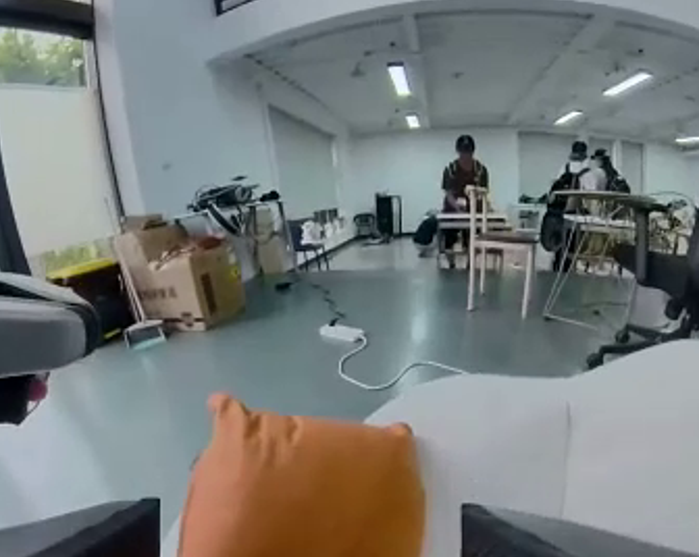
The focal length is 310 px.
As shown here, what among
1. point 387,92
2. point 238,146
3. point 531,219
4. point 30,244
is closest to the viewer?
point 30,244

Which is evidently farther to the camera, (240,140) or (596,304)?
(240,140)

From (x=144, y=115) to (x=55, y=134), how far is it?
71.2 cm

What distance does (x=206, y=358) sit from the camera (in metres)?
1.421

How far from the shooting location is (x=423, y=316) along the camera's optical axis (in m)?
1.780

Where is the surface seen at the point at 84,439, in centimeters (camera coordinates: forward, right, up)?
(81.4, -98.8, -55.5)

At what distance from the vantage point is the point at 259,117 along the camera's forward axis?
4013 mm

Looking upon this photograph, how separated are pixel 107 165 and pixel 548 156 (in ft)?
26.478

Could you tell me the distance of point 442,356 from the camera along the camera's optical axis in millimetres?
1303

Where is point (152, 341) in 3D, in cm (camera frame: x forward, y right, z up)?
(170.8, -123.0, -35.5)

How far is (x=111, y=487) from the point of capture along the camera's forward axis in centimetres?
61.3

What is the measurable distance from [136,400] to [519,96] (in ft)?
21.747

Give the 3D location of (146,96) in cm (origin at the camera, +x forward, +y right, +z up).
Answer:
(221.0, -158.8, 159.4)

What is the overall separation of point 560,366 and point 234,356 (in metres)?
1.466

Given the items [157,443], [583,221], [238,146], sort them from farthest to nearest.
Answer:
[238,146]
[583,221]
[157,443]

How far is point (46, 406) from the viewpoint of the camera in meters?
1.028

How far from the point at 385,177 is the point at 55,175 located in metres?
6.206

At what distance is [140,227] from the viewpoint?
6.208 feet

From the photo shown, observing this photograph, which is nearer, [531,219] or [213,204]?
[213,204]

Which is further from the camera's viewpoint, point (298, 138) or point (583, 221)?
point (298, 138)

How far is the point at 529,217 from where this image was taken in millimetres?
7017

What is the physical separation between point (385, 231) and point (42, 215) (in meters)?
6.348

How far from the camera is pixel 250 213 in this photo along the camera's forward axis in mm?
2600
